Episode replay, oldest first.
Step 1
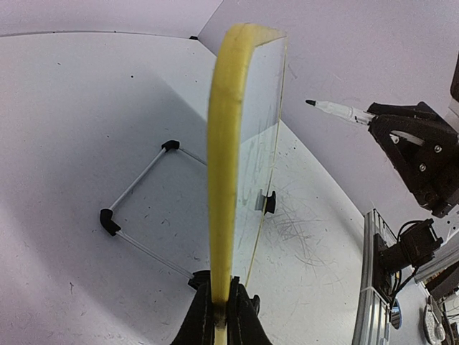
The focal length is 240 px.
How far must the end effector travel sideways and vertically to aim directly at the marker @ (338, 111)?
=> 8.3 centimeters right; 5.5 centimeters up
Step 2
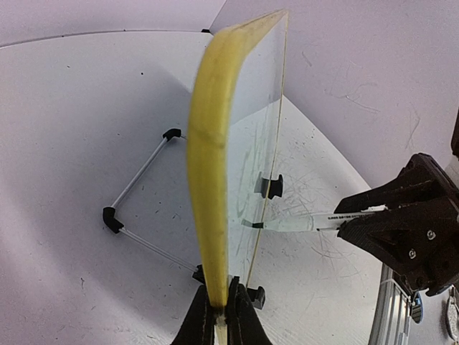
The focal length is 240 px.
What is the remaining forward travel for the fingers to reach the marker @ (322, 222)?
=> 4.2 centimeters
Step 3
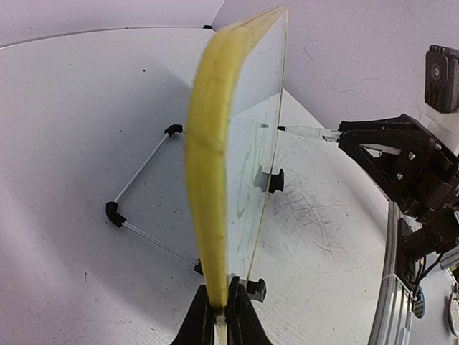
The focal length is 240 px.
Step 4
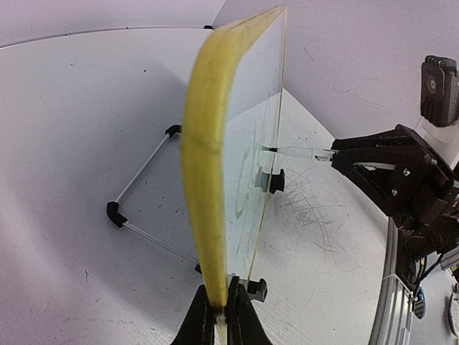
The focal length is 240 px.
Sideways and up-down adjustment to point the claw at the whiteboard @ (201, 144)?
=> 0.4 centimeters left; 7.4 centimeters up
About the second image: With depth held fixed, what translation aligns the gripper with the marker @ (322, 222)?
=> 5.7 centimeters right; 0.3 centimeters up
